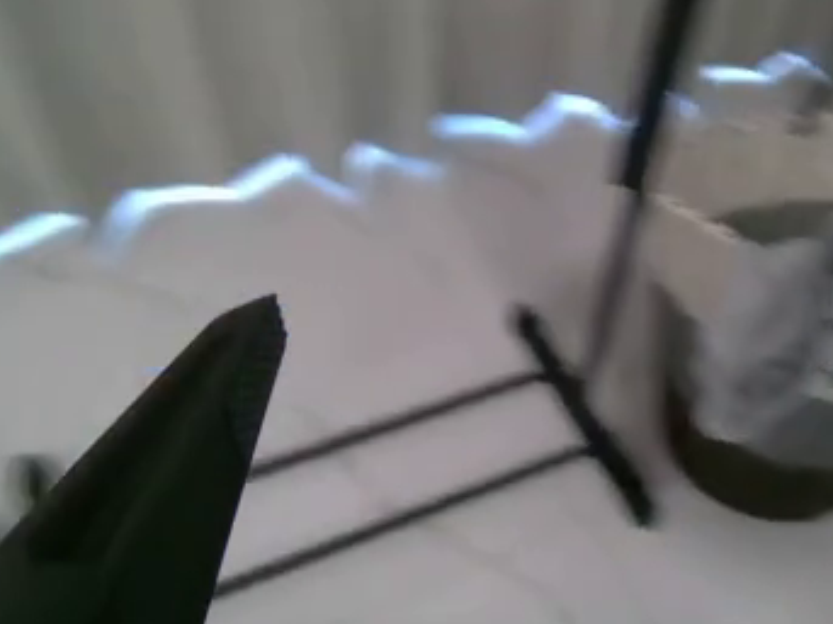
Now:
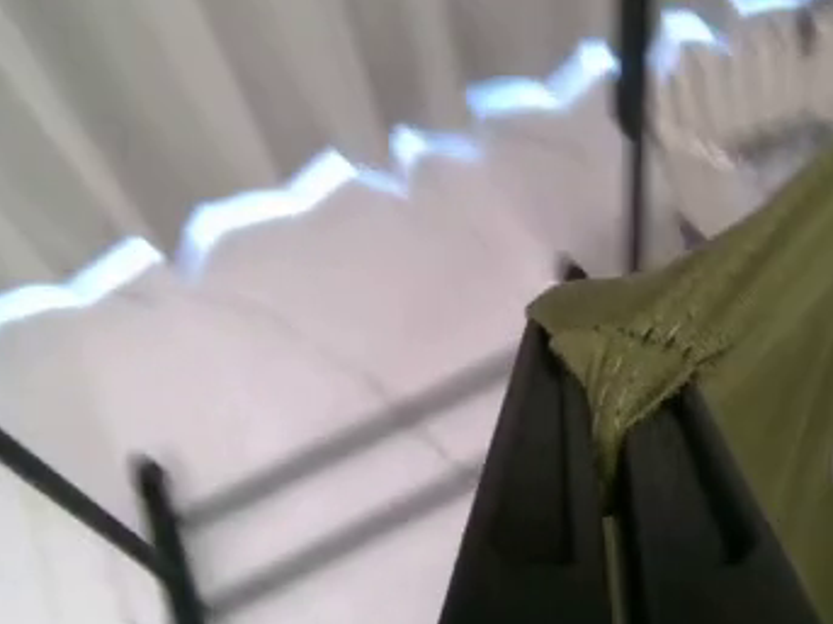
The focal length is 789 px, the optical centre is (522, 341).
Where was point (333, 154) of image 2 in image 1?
[285, 158]
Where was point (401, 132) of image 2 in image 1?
[361, 146]
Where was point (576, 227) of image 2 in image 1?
[541, 277]
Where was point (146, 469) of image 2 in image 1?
[33, 474]
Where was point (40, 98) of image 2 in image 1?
out of view
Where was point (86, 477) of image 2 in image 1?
out of view
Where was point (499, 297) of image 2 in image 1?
[445, 334]
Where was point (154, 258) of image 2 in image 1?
[72, 233]
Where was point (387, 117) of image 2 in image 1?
[349, 133]
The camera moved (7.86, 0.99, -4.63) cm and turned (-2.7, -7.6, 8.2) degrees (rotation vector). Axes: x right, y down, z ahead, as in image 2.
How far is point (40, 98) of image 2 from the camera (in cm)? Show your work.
In image 1: out of view, so can't triangulate
Depth ≈ 114.7 cm
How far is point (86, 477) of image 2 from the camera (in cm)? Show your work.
In image 1: out of view, so can't triangulate
Depth ≈ 116.4 cm
